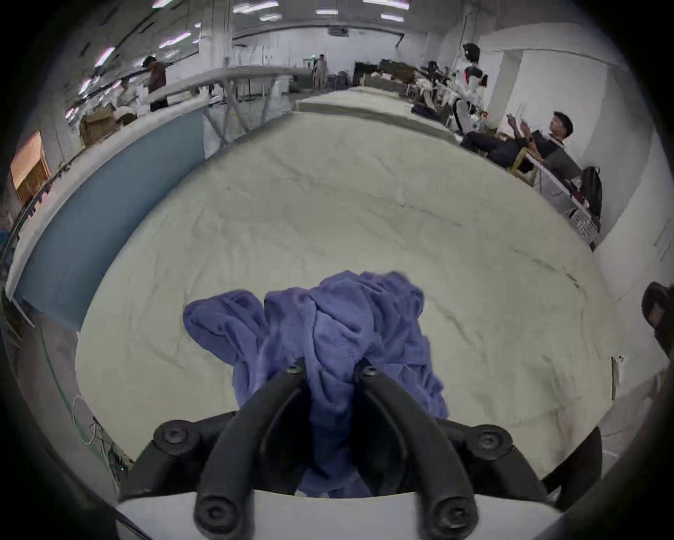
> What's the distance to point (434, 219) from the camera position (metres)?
0.335 m from the camera.
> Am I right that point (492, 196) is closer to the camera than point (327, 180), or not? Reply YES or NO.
NO
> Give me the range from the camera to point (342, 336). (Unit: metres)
The depth is 0.103 m.
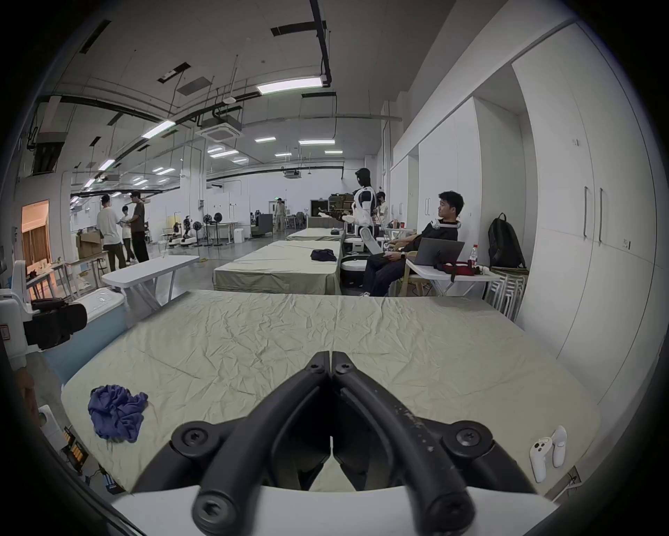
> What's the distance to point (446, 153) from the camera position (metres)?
1.952 m from the camera.
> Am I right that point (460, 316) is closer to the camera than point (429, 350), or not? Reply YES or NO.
NO
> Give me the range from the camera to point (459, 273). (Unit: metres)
The depth is 1.053 m.
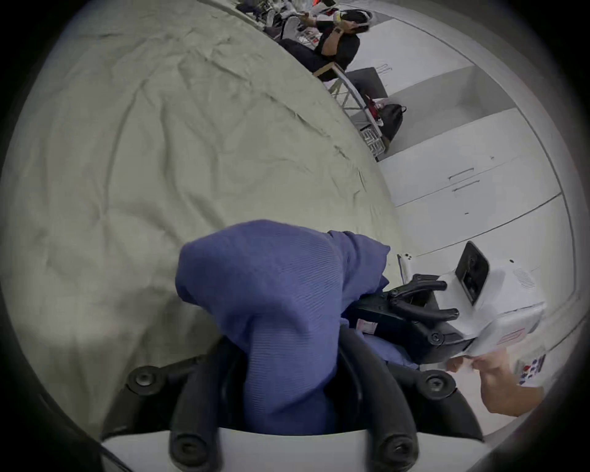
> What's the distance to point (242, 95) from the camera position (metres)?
0.154 m from the camera.
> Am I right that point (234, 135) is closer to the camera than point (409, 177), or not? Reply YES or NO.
YES
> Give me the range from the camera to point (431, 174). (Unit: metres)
The depth is 1.109 m.
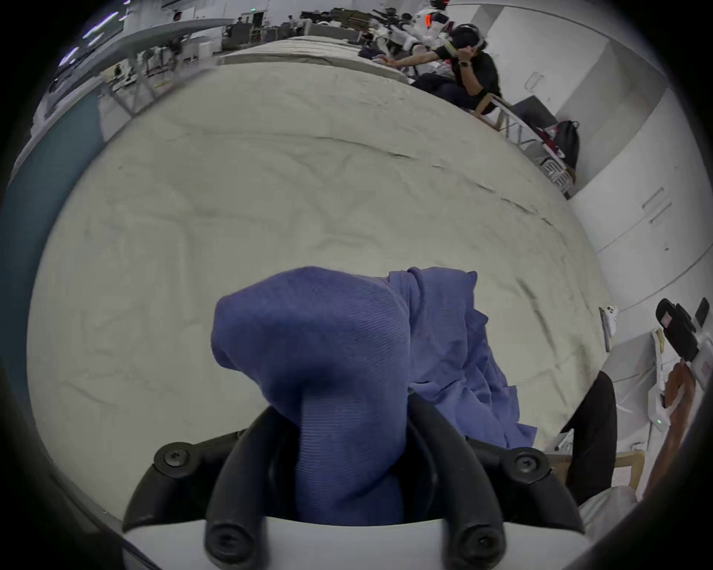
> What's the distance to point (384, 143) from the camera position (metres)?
0.281 m from the camera.
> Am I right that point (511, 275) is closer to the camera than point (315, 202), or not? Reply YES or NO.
NO
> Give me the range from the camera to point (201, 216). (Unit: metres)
The depth is 0.154 m.
